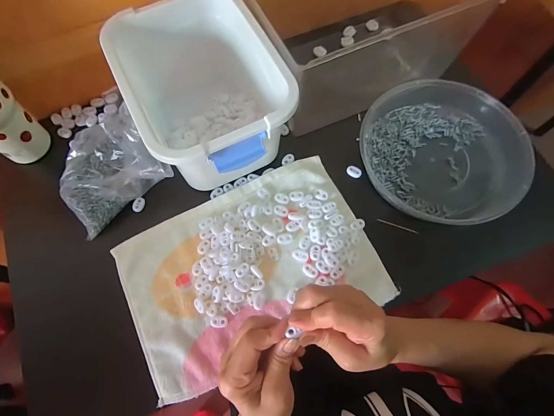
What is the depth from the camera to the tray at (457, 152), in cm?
41.8
